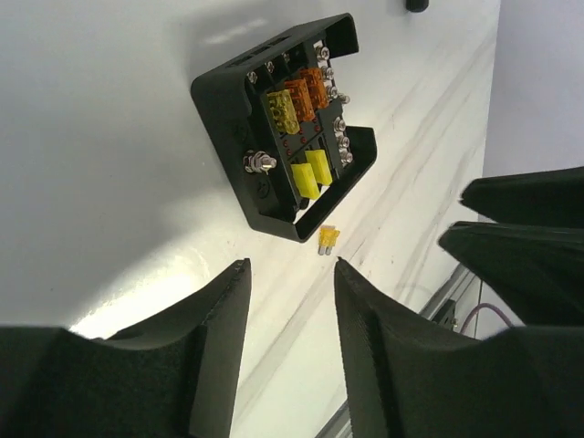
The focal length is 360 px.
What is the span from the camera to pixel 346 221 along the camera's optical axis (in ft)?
0.903

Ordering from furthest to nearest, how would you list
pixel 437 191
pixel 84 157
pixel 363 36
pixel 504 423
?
1. pixel 437 191
2. pixel 363 36
3. pixel 84 157
4. pixel 504 423

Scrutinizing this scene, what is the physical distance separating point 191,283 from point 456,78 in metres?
0.393

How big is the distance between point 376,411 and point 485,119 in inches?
22.99

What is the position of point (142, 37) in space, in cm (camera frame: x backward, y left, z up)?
(-13.6, 5.7, 7.0)

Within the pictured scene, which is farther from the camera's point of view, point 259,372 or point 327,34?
point 259,372

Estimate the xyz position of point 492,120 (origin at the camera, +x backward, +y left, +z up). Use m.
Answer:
(-0.565, -0.320, 0.159)

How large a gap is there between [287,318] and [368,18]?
0.714 feet

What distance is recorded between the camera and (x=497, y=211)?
0.522 ft

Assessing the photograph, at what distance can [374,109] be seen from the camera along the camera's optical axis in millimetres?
280

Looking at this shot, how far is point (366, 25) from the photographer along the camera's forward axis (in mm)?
252

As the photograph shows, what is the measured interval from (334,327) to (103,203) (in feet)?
0.685

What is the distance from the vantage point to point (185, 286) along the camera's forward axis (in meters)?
0.170

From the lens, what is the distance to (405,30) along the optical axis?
29.8cm

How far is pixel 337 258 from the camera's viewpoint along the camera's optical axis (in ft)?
0.897

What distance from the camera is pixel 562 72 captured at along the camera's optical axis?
1.630ft

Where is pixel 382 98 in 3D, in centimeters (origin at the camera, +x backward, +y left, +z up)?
(-28.7, -7.4, 9.9)

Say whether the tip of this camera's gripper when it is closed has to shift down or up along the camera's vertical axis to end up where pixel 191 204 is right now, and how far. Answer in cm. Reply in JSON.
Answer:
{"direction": "up", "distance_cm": 2.5}

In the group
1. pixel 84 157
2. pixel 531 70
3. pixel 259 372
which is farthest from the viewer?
pixel 531 70

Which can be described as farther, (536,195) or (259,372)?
(259,372)

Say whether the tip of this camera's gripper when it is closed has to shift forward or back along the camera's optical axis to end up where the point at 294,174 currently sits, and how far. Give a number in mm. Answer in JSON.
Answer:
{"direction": "forward", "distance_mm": 24}

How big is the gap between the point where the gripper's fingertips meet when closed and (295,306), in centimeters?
10.1

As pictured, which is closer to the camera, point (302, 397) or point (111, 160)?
point (111, 160)

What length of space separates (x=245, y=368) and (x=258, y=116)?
0.146 m

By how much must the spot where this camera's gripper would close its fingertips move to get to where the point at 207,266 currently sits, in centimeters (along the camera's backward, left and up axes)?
(-2.9, 3.6, -0.5)

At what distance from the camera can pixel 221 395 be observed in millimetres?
84

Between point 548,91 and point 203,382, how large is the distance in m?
0.631
